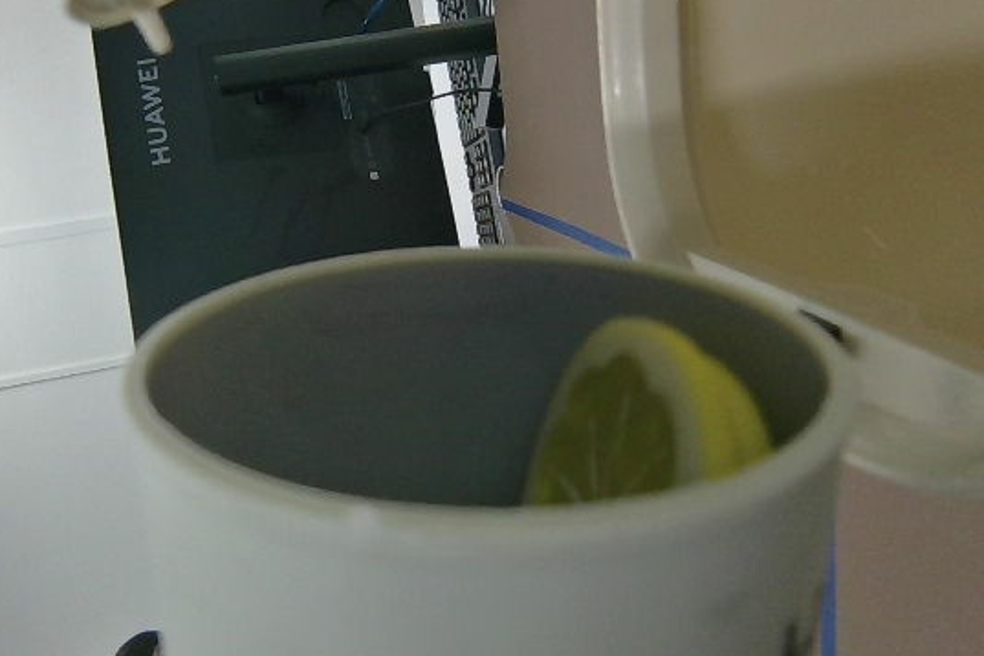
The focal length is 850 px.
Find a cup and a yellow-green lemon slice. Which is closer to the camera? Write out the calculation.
Cup: pixel (471, 561), depth ≈ 7.0 cm
Yellow-green lemon slice: pixel (645, 413), depth ≈ 11.3 cm
Depths: 7.0 < 11.3
Closer to the camera: cup
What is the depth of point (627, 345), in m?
0.121
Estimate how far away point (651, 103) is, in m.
0.194
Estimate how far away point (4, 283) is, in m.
2.496
